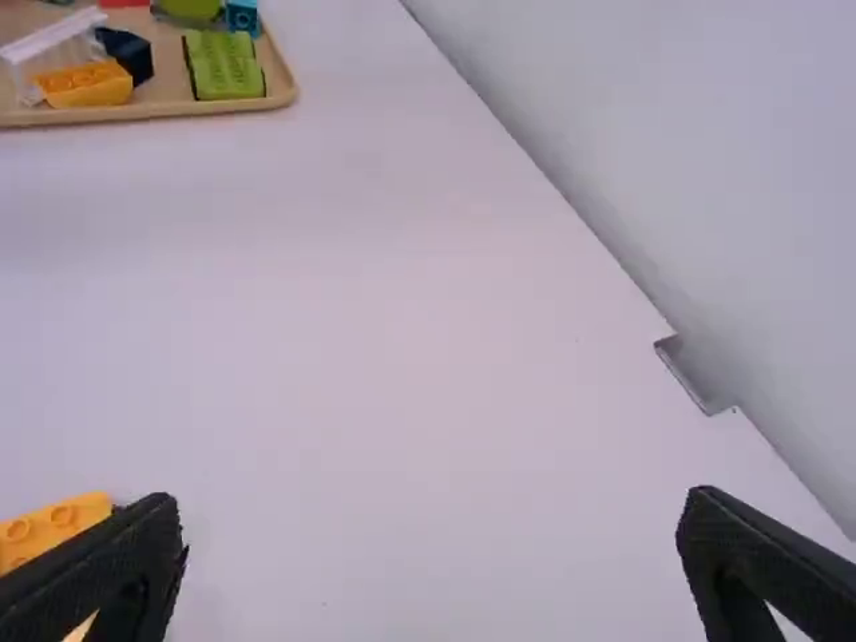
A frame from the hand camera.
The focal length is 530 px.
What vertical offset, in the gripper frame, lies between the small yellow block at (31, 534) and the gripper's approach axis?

Jog 10.3 centimetres down.

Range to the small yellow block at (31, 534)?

I'd say 22.1 centimetres.

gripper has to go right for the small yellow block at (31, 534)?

No

